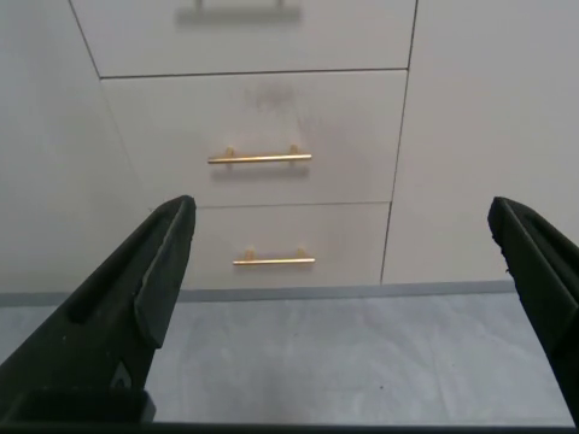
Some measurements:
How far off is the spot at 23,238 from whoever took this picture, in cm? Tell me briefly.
From the lens, the spot at 23,238 is about 76.1cm away.
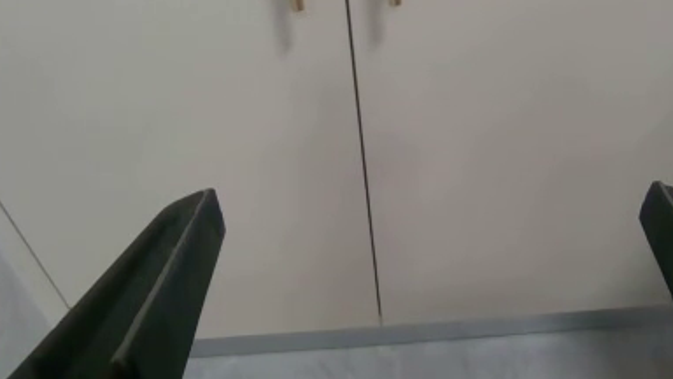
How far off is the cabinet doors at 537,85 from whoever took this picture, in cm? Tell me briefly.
From the lens, the cabinet doors at 537,85 is about 55.4cm away.
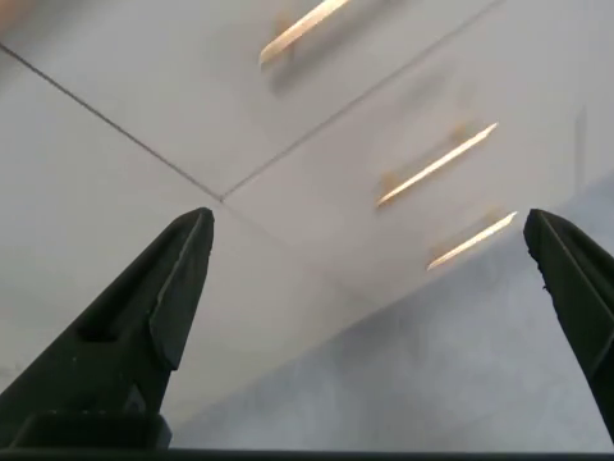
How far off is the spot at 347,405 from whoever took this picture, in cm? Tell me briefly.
From the lens, the spot at 347,405 is about 84.8cm away.
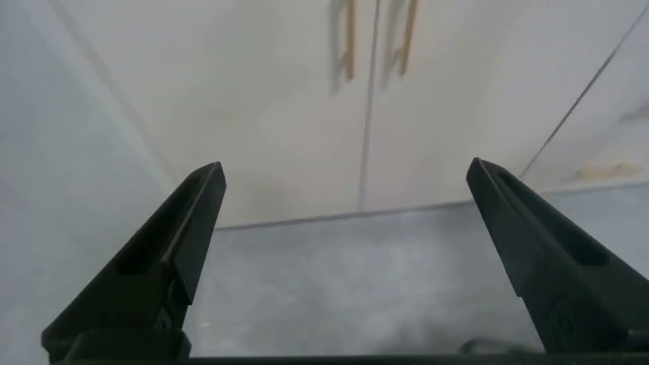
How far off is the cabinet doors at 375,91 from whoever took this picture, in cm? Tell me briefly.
From the lens, the cabinet doors at 375,91 is about 56.8cm away.
